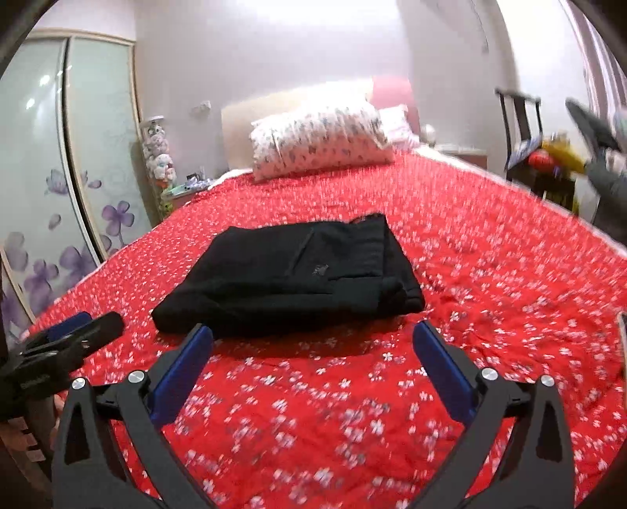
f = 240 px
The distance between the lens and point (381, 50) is 1356 millimetres.
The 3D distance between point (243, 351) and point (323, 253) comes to 156 millimetres.
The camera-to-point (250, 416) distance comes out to 145 millimetres.
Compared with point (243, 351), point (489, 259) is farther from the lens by 59 millimetres.
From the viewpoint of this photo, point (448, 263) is 303 millimetres away.
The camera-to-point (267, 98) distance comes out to 1545 millimetres.
